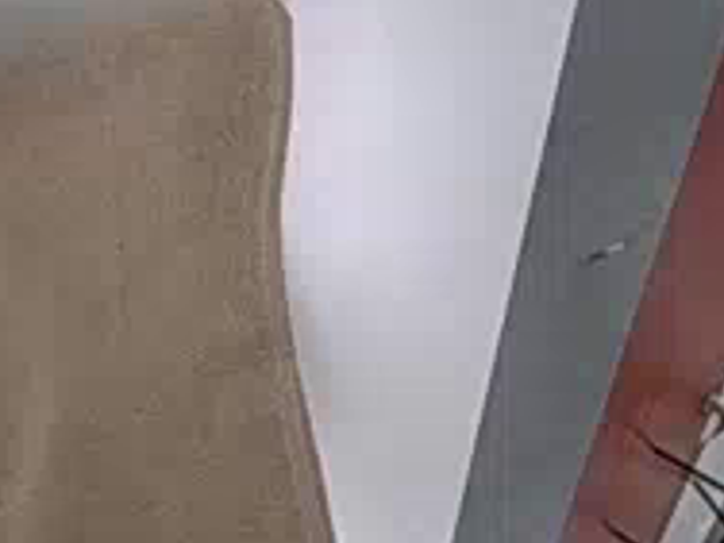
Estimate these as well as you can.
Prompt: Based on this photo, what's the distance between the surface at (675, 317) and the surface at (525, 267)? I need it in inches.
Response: 39.1 in.

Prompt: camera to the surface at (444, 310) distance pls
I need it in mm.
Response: 556 mm.

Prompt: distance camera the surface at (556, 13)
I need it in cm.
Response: 48.1 cm.

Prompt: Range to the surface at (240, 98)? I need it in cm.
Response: 35.6 cm.

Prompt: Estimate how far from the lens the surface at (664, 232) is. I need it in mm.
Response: 2500 mm.

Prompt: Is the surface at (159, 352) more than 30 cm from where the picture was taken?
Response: Yes.

